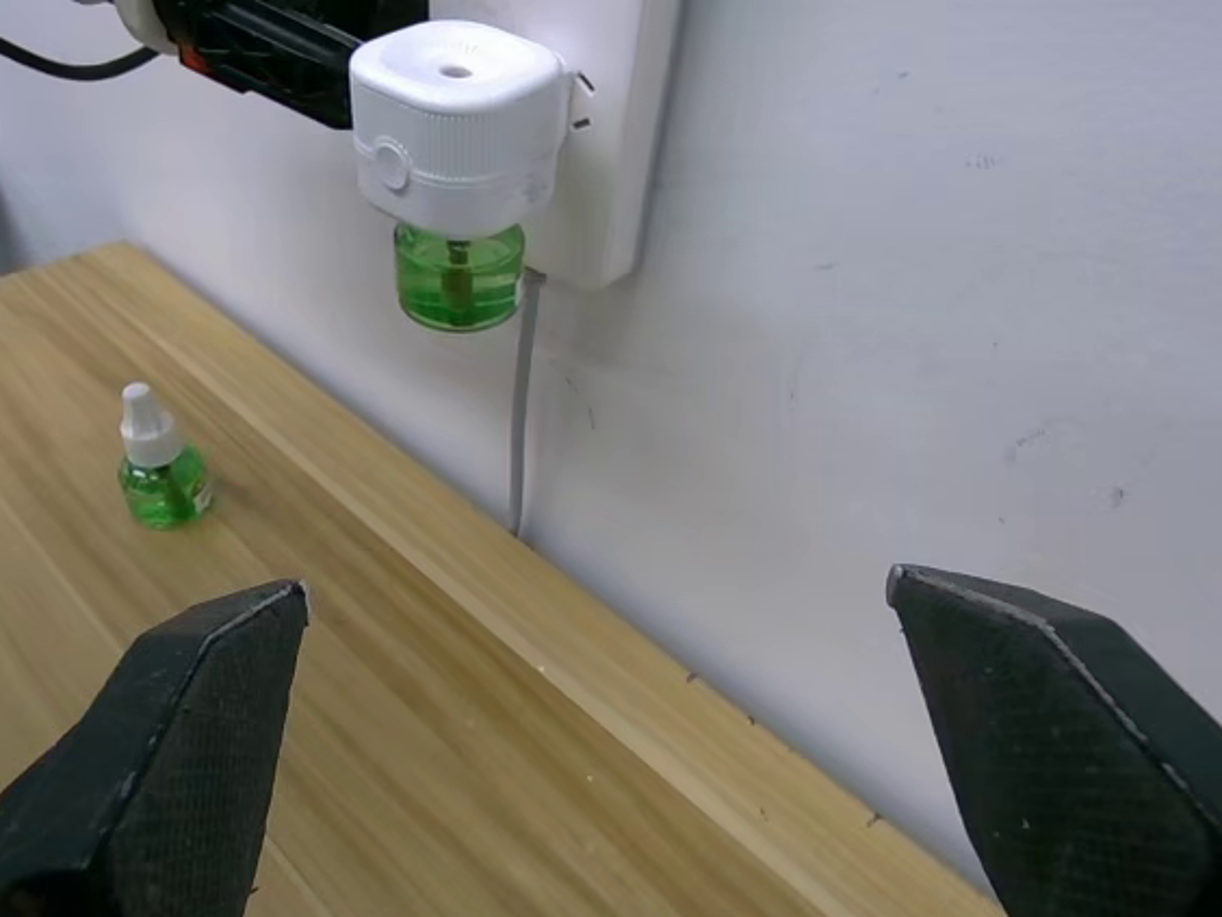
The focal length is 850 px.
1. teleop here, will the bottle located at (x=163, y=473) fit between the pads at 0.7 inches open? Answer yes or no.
No.
